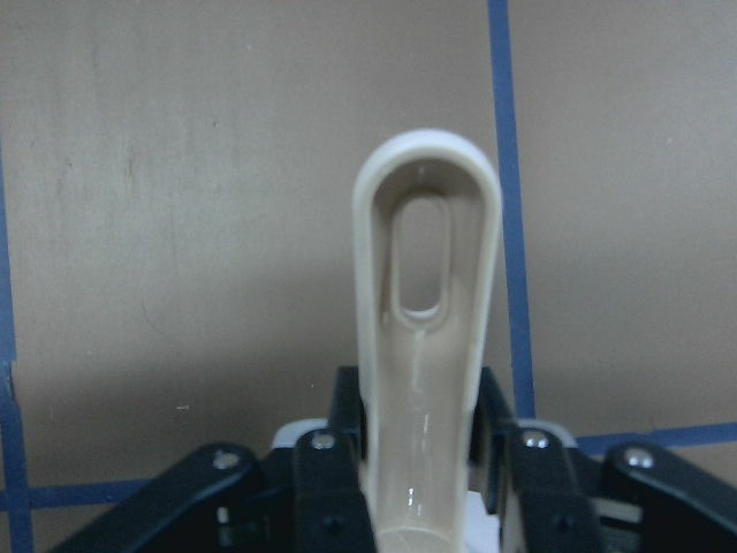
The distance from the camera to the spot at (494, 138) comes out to 0.255 meters.
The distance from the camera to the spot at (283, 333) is 0.247 meters.
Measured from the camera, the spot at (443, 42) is 0.253 meters away.
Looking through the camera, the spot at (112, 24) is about 0.243 meters away.
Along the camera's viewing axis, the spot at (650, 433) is 0.260 meters out.
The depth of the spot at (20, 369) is 0.240 meters.
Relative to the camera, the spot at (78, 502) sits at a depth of 0.241 meters.
